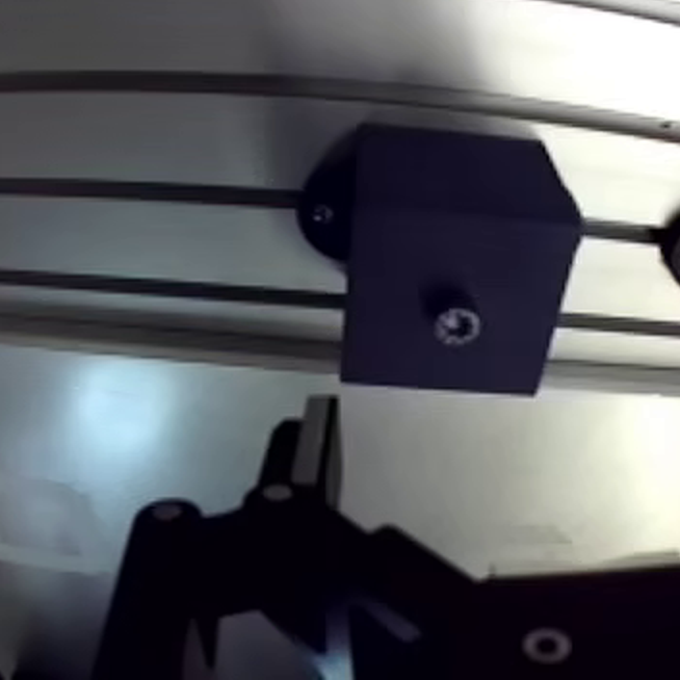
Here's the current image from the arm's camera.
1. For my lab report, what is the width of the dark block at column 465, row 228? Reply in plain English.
Side to side, the width of the dark block at column 465, row 228 is about 7.2 centimetres.
